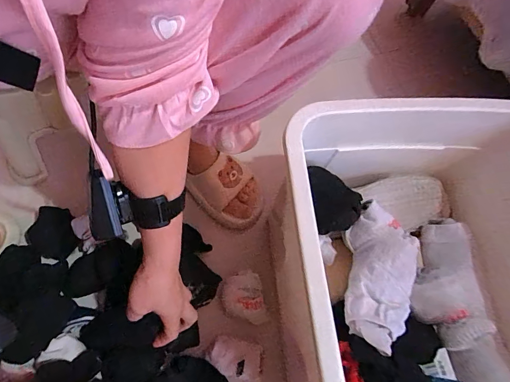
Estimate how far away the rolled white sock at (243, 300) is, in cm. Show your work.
Endpoints: (249, 270), (249, 323)
True size ~ 8.3 cm
Size in the image = 323 - 270 = 53 px
Focal length ~ 350 px
Distance = focal length * true size / size in the image = 350 * 8.3 / 53 = 54.8 cm
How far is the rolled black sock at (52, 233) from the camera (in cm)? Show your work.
Endpoints: (25, 239), (80, 239)
True size ~ 9.1 cm
Size in the image = 80 - 25 = 55 px
Distance = focal length * true size / size in the image = 350 * 9.1 / 55 = 57.9 cm
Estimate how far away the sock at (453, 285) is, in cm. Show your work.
Endpoints: (428, 223), (464, 350)
True size ~ 17.3 cm
Size in the image = sqrt((464 - 428)**2 + (350 - 223)**2) = 132 px
Distance = focal length * true size / size in the image = 350 * 17.3 / 132 = 45.9 cm
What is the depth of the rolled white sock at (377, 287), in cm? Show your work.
Endpoints: (381, 207), (381, 354)
True size ~ 18.8 cm
Size in the image = 354 - 207 = 147 px
Distance = focal length * true size / size in the image = 350 * 18.8 / 147 = 44.8 cm
